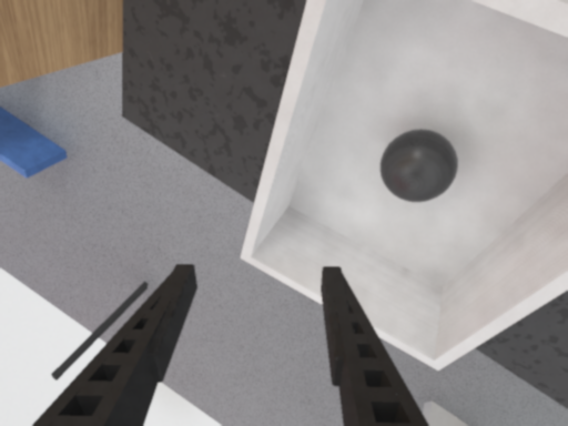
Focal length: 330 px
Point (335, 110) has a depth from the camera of 0.221 m.
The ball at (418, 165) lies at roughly 0.176 m from the camera.
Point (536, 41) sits 0.158 m from the camera.
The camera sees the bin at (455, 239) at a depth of 0.237 m.
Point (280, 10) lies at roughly 0.203 m from the camera.
